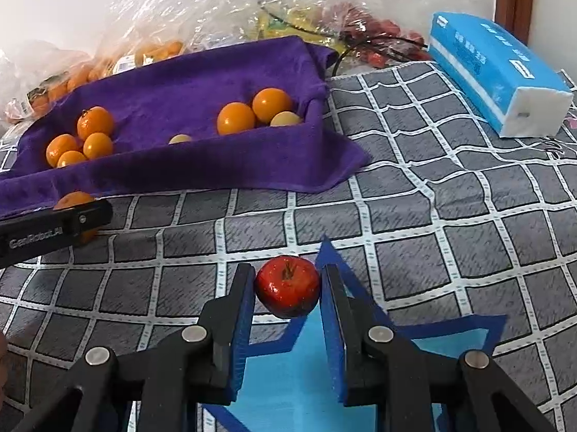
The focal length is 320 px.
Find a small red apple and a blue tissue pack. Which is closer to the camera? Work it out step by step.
Small red apple: at (287, 286), depth ≈ 10.3 cm
Blue tissue pack: at (496, 82), depth ≈ 21.5 cm
Depths: 10.3 < 21.5
Closer: small red apple
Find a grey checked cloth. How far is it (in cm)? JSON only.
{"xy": [514, 214], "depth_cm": 16.2}
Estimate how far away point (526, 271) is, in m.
0.139
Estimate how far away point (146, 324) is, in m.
0.161
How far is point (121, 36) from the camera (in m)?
0.414
